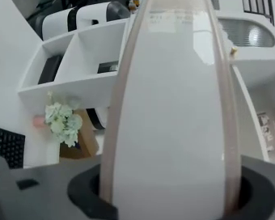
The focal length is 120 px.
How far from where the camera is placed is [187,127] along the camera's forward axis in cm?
5.9

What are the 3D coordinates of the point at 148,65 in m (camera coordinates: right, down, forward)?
(0.007, -0.028, 0.073)

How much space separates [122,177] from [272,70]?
54.8cm

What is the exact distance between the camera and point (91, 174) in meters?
0.075

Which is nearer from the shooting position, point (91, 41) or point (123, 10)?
point (91, 41)

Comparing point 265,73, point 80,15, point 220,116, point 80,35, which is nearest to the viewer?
point 220,116

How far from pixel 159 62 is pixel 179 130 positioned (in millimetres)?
44

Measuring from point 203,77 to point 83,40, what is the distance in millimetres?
611

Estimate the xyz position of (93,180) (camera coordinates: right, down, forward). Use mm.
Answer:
(-29, 44, 75)

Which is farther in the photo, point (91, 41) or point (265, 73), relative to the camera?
point (91, 41)

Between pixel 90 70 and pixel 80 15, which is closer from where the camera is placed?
pixel 90 70

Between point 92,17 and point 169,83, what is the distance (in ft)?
4.053

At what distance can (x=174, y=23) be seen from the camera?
75mm

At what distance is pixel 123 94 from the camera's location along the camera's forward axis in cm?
7.5

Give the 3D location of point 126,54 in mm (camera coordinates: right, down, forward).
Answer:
(-9, -38, 81)

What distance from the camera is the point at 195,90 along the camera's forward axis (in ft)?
0.202

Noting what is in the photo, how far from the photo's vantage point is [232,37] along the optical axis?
0.889ft

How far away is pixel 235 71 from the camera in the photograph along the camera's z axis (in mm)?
250

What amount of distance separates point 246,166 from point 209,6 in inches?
5.05

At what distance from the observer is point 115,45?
55.1 cm

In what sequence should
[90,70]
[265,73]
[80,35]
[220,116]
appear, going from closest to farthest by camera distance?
[220,116] → [265,73] → [80,35] → [90,70]

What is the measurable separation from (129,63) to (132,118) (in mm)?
36

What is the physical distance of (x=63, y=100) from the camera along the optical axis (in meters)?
0.442
